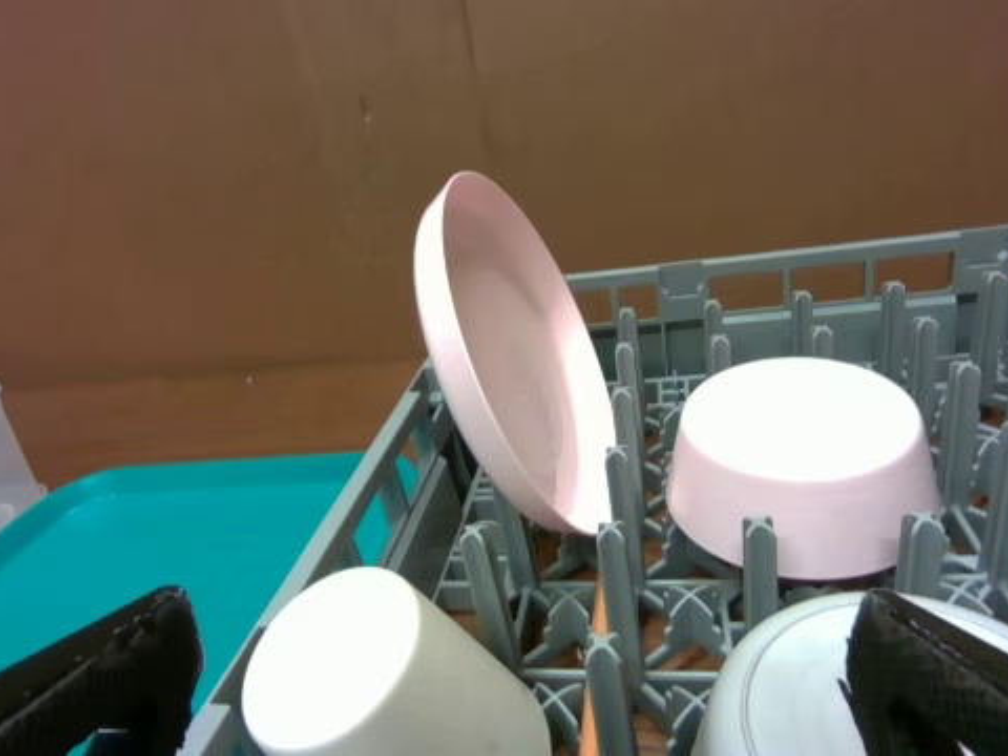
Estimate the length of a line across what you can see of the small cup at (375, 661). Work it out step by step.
Actual size ≈ 7.4 cm
Opposite edges: (250, 661), (496, 661)
Size in pixels = 496 - 250 = 246 px
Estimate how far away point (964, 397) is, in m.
0.313
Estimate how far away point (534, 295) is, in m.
0.391
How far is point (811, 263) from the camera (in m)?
0.453
